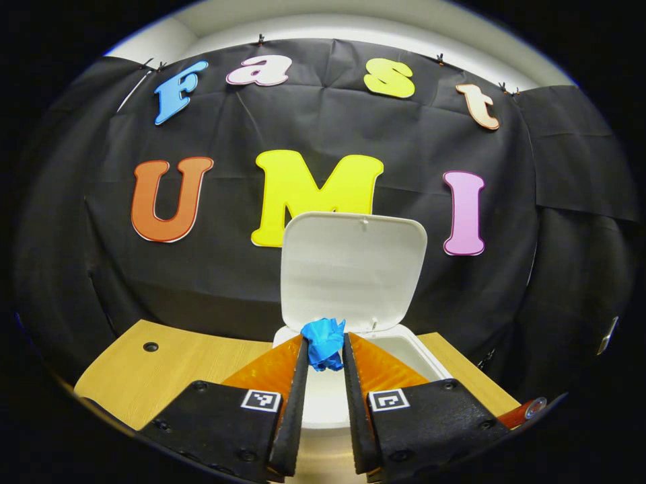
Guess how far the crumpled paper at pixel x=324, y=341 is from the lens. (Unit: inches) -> approximately 5.0 inches
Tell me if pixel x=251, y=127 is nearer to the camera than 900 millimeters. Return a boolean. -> true
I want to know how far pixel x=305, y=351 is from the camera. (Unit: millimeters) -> approximately 118 millimeters
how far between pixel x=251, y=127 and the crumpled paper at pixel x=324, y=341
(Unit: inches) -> approximately 26.3 inches
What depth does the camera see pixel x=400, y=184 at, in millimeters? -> approximately 583 millimeters
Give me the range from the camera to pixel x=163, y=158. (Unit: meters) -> approximately 0.534 meters
